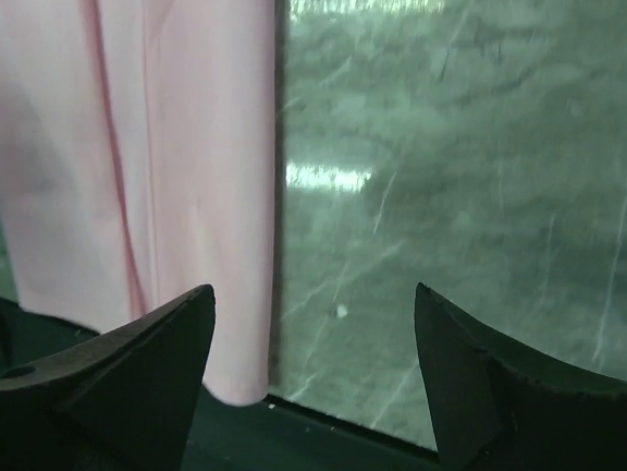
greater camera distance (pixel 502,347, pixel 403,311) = pixel 403,311
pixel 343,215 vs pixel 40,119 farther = pixel 40,119
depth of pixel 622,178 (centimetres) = 14.7
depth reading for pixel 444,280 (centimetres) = 19.1
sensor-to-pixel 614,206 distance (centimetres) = 15.1
